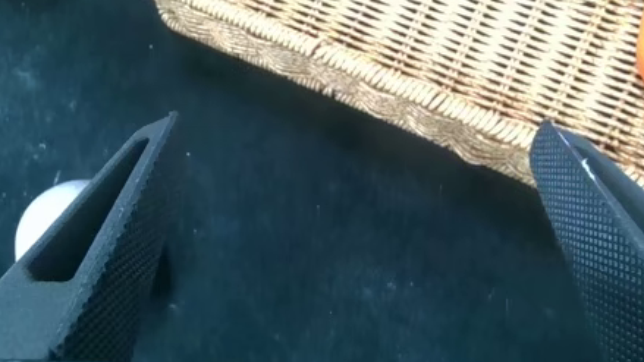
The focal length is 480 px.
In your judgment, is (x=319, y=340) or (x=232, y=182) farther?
(x=232, y=182)

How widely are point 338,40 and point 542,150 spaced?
0.171 m

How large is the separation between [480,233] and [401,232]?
4.0 centimetres

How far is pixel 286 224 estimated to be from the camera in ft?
0.858

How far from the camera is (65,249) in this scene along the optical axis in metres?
0.085

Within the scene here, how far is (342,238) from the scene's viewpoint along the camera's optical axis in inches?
10.06

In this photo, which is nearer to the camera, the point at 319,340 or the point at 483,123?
the point at 483,123

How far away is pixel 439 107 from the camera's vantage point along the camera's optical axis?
0.631ft

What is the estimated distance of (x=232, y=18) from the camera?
21.0cm

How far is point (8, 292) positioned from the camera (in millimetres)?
75

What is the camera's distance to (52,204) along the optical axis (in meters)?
0.244

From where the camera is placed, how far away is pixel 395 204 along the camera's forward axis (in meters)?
0.254

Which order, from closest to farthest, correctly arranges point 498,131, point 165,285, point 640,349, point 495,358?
point 640,349
point 498,131
point 495,358
point 165,285

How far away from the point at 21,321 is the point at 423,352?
205 mm

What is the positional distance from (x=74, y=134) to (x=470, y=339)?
10.02 inches

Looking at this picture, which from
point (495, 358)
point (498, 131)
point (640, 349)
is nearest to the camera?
point (640, 349)

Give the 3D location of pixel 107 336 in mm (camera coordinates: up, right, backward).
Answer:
(-26, -37, -82)

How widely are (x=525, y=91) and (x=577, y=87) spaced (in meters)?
0.026

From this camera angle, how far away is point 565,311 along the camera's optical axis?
0.765ft

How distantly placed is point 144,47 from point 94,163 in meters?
0.077

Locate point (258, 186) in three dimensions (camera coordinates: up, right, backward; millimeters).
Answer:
(-3, -35, -267)

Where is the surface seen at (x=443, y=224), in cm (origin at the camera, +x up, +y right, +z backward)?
(-2.3, 6.3, -24.8)

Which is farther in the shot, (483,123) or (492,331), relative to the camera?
(492,331)
